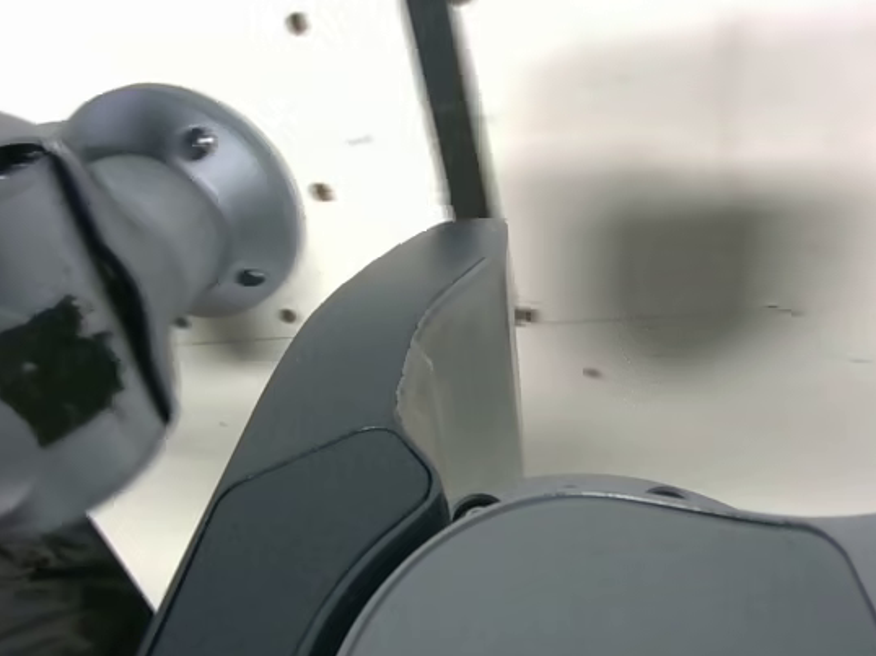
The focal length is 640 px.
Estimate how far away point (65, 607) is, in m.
0.590
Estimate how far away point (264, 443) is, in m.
0.076
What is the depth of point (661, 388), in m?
0.296
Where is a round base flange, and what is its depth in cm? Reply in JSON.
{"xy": [170, 124], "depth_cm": 24.6}
